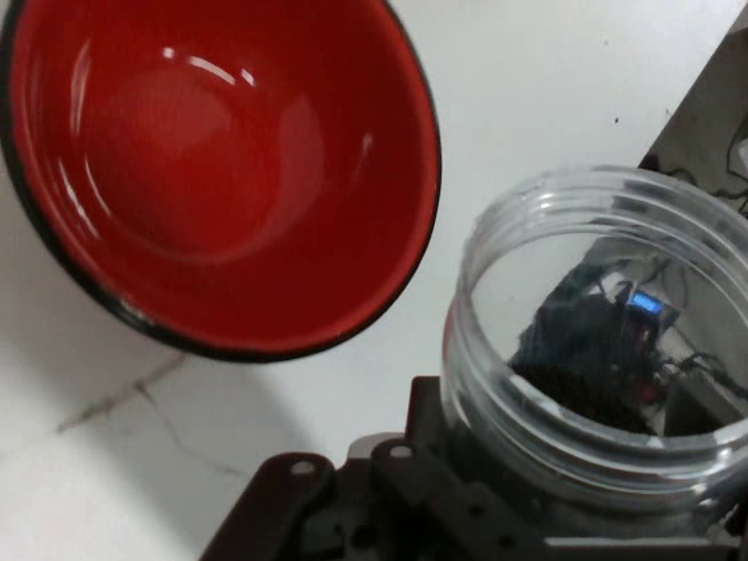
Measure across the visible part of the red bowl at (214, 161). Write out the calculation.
Physical size ≈ 15.0 cm
Edge pixels: (11, 180), (439, 180)
Apparent size = 439 - 11 = 428 px
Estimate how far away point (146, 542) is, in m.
0.314
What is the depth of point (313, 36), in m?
0.310
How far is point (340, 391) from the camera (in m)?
0.362
